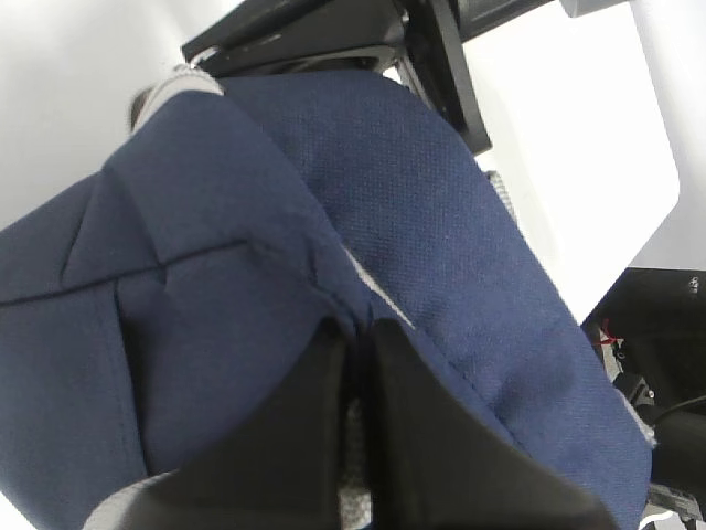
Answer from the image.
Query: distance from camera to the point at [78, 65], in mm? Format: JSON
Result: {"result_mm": 301}
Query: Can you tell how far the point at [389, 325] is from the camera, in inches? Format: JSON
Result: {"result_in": 4.5}
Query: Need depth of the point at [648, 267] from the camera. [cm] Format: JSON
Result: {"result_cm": 81.2}
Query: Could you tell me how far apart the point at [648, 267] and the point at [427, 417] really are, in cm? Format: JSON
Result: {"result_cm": 84.8}
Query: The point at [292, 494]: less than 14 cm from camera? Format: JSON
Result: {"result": true}
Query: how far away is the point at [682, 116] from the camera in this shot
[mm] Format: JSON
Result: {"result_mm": 654}
